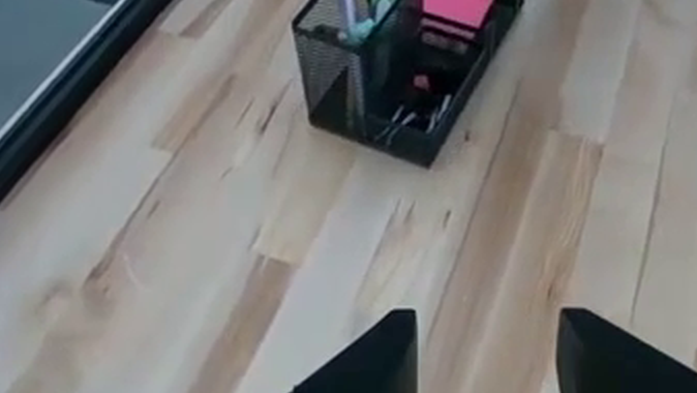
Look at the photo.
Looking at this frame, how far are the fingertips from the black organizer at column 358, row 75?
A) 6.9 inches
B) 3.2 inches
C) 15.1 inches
C) 15.1 inches
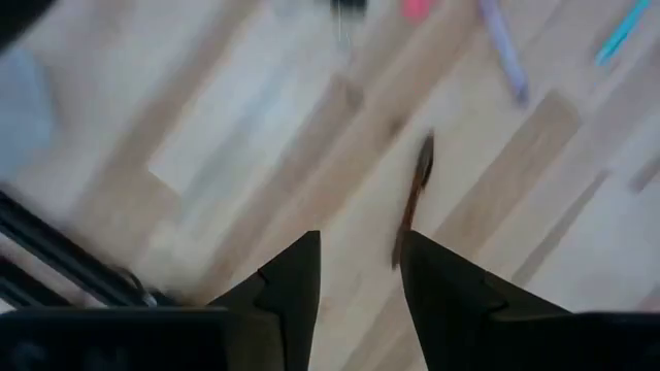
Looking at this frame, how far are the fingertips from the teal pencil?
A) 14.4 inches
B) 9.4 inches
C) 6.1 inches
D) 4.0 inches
A) 14.4 inches
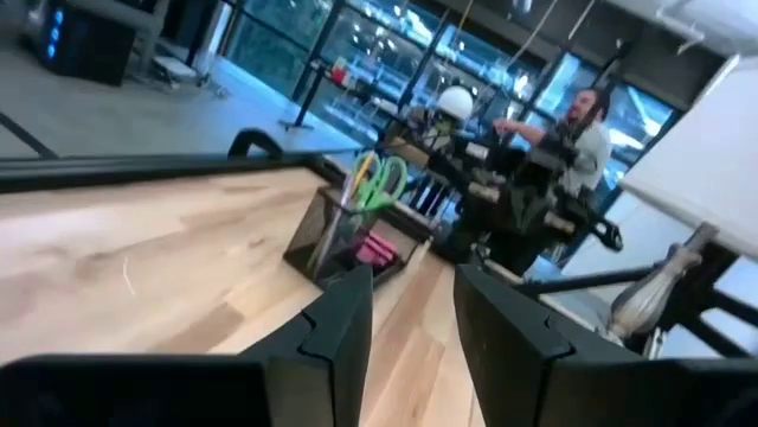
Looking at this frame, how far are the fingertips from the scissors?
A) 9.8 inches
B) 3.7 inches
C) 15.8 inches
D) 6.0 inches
C) 15.8 inches
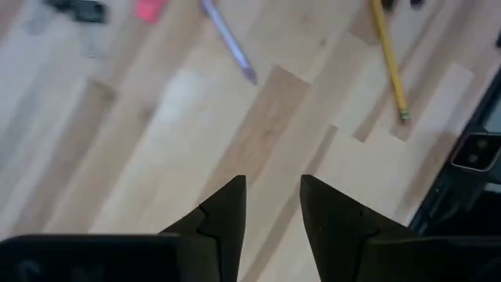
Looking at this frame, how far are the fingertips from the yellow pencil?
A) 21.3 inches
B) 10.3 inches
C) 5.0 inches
B) 10.3 inches
